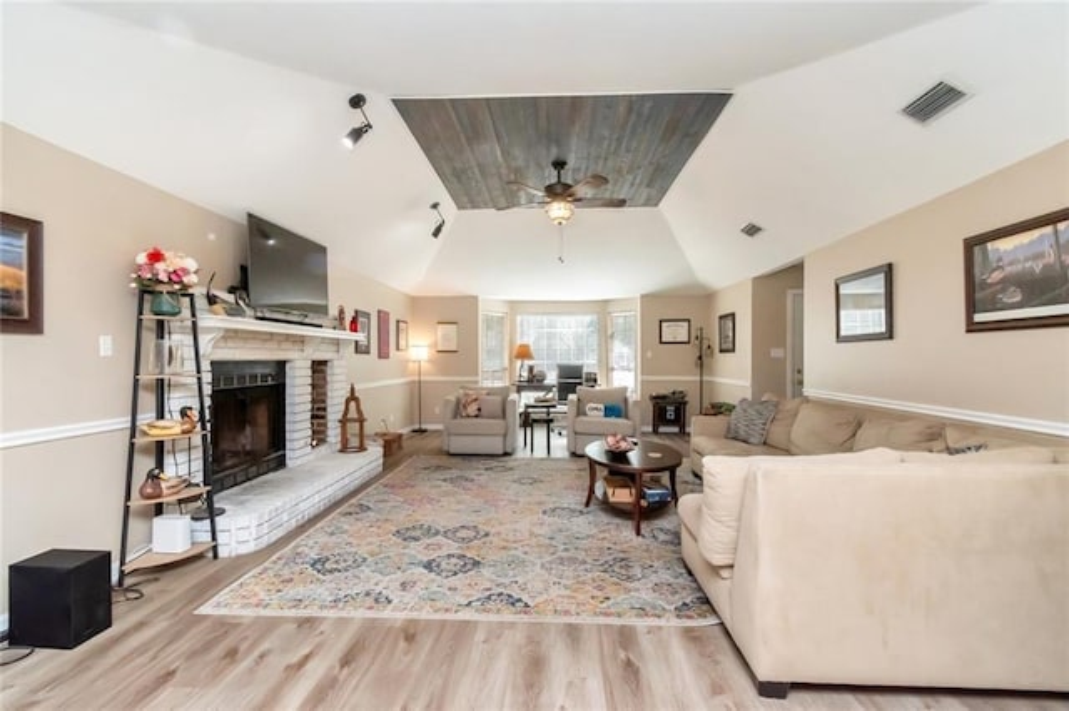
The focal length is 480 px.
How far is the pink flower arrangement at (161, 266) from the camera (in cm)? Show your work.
Endpoints: (134, 266), (199, 272)
Real span ≈ 36.9 cm
Apparent span = sqrt((199 - 134)^2 + (272 - 266)^2) = 65 px
Depth = focal length * real span / apparent span = 480 * 36.9 / 65 = 272.5 cm
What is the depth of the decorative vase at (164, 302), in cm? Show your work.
Endpoints: (149, 304), (181, 304)
Real span ≈ 18.2 cm
Apparent span = 181 - 149 = 32 px
Depth = focal length * real span / apparent span = 480 * 18.2 / 32 = 273.0 cm
